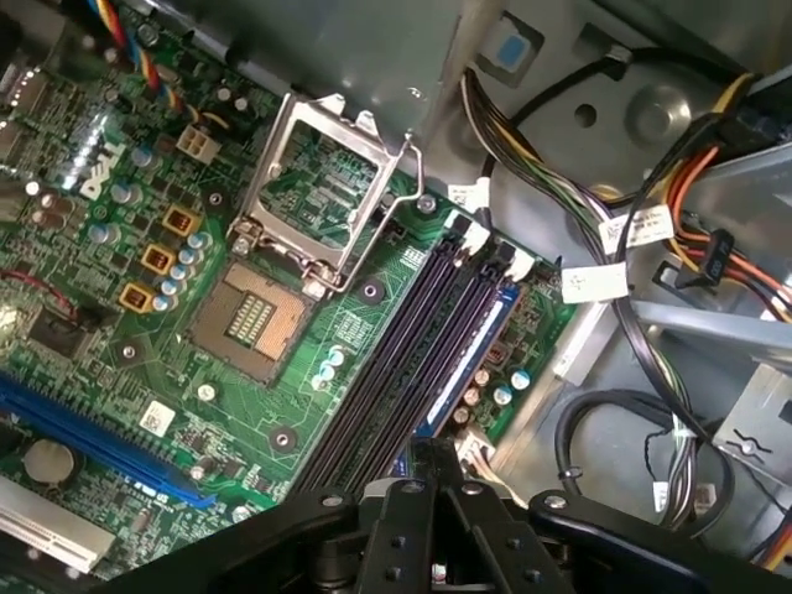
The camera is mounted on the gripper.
> Teleop here, how wide is the open processor socket seen at column 253, row 317 so I can set the jaws?
0.041 m
> I want to know how far the ram seen at column 479, row 347 is from the camera.
0.185 m
> Judging from the image, how far is the ram seen at column 479, row 347 from the open processor socket seen at column 253, row 317?
0.095 m
